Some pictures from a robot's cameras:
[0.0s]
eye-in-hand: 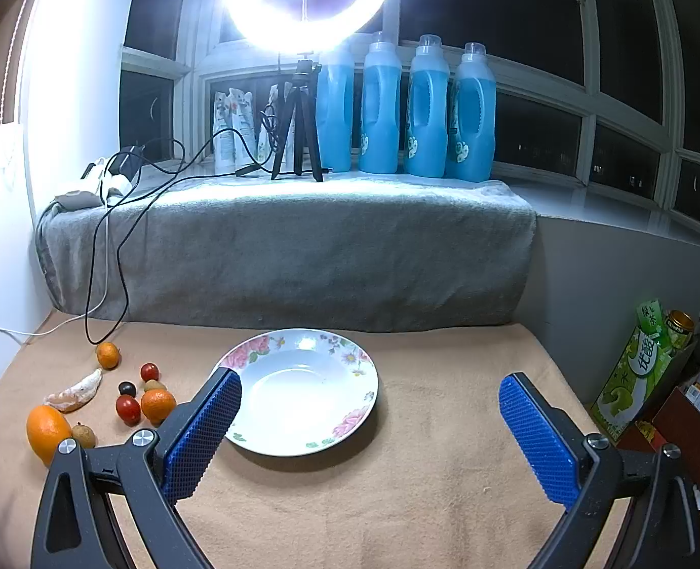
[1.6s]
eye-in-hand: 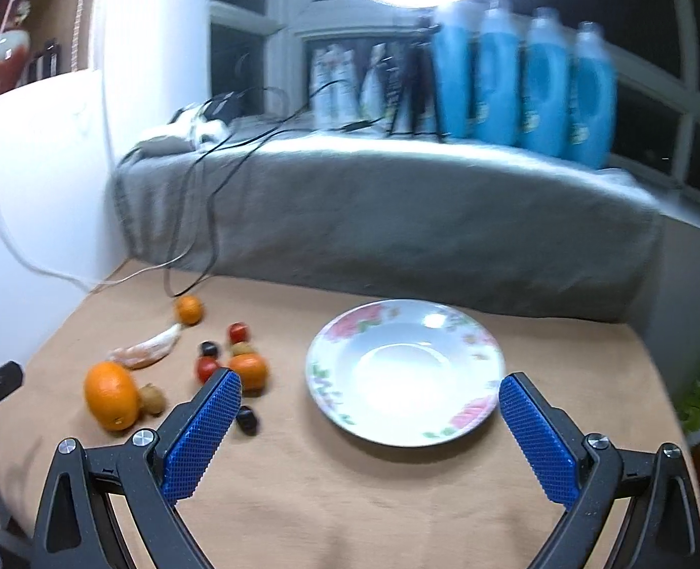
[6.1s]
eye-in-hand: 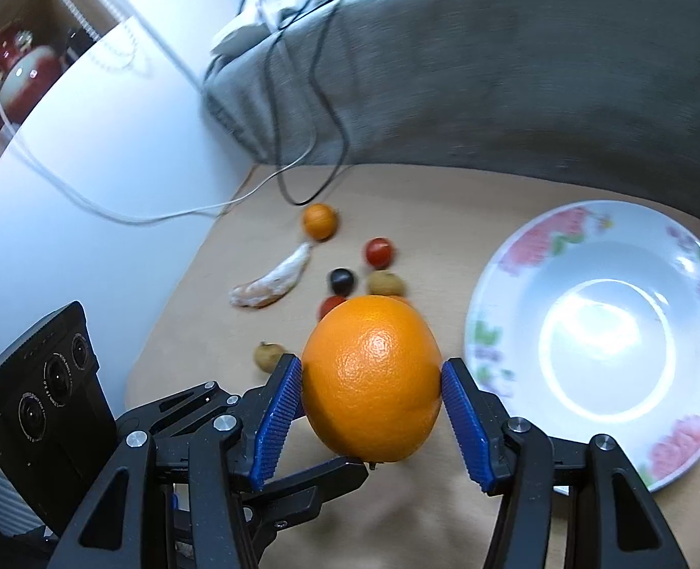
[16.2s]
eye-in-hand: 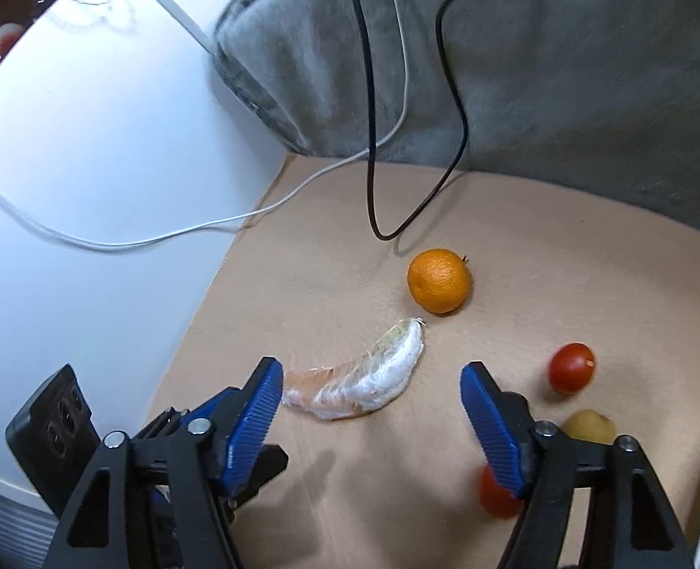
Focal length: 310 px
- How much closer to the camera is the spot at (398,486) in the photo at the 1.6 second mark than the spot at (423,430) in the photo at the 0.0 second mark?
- 7.3 cm
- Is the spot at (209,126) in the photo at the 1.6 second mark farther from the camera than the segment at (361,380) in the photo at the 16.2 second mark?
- yes
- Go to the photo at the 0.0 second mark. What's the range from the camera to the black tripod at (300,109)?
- roughly 43.6 cm
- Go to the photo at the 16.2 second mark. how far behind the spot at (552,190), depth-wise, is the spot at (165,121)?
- roughly 7.1 cm
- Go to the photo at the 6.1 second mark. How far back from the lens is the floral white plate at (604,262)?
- roughly 15.4 cm
